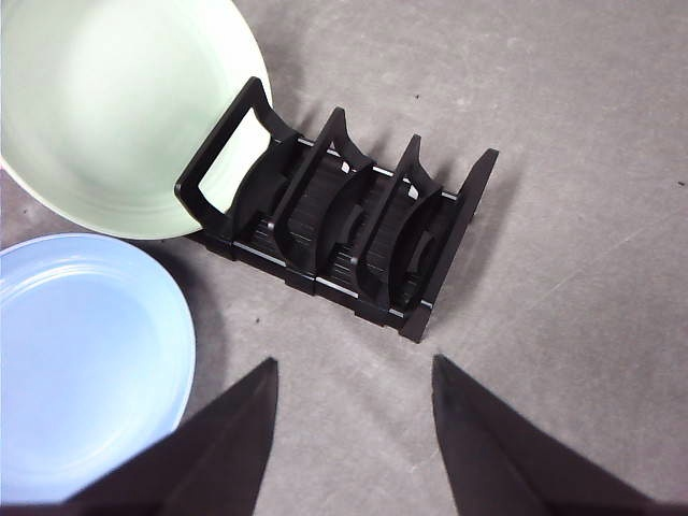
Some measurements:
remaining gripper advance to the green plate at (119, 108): 25cm
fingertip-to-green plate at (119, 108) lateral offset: 16cm left
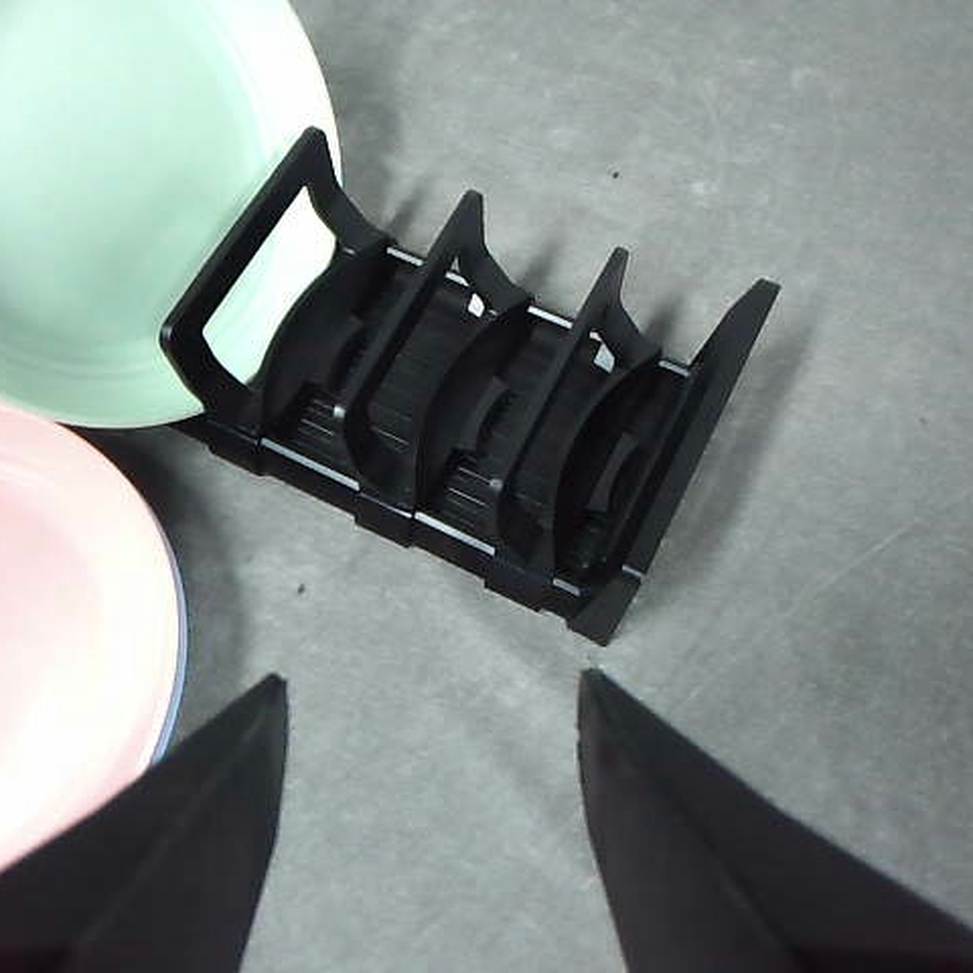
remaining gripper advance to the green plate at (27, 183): 24cm
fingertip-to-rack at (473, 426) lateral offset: 2cm right
